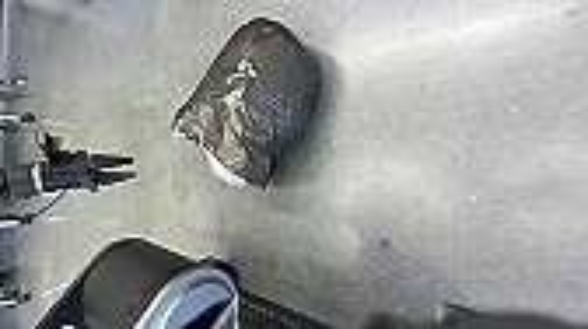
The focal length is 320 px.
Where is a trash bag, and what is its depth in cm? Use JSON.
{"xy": [264, 106], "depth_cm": 61.0}
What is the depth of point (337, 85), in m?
0.69
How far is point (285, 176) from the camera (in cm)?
76.7
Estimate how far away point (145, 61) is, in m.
1.21
